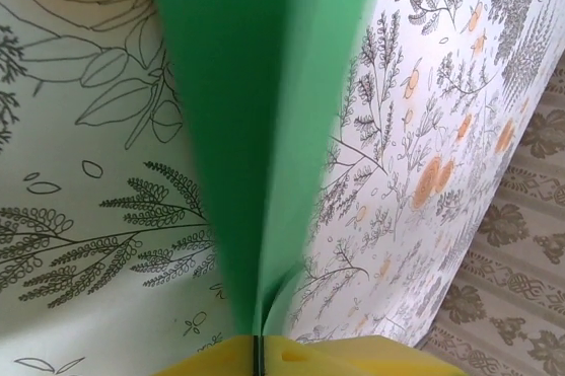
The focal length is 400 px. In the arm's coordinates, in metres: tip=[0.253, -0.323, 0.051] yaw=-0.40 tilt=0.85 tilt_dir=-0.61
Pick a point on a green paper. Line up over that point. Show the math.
Green paper: at (260, 36)
Where the gripper would land: (163, 282)
Gap right in the image ~ 0.038 m
Gap up in the image ~ 0.061 m
Image right, in the arm's axes = (cos(yaw), sin(yaw)) = (cos(-0.40), sin(-0.40)) = (0.921, -0.389)
Image up, in the arm's axes = (-sin(yaw), cos(yaw)) = (0.389, 0.921)
Move = gap right * image right + gap up * image up = 0.038 * (0.921, -0.389) + 0.061 * (0.389, 0.921) = (0.059, 0.041) m
Target = tip + move = (0.253, -0.323) + (0.059, 0.041) = (0.312, -0.282) m
Length of the move = sqrt(0.059**2 + 0.041**2) = 0.072 m
Lined up before moving (within 0.02 m)? 0.072 >= 0.02, so no
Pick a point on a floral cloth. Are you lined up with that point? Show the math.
Floral cloth: at (72, 283)
Where the gripper would land: (163, 282)
Gap right in the image ~ -0.023 m
Gap up in the image ~ 0.016 m
Image right, in the arm's axes = (cos(yaw), sin(yaw)) = (cos(-0.40), sin(-0.40)) = (0.921, -0.389)
Image up, in the arm's axes = (-sin(yaw), cos(yaw)) = (0.389, 0.921)
Move = gap right * image right + gap up * image up = -0.023 * (0.921, -0.389) + 0.016 * (0.389, 0.921) = (-0.015, 0.024) m
Target = tip + move = (0.253, -0.323) + (-0.015, 0.024) = (0.238, -0.299) m
Length of the move = sqrt((-0.015)**2 + 0.024**2) = 0.028 m
Lined up (within 0.02 m)? 0.028 >= 0.02, so no
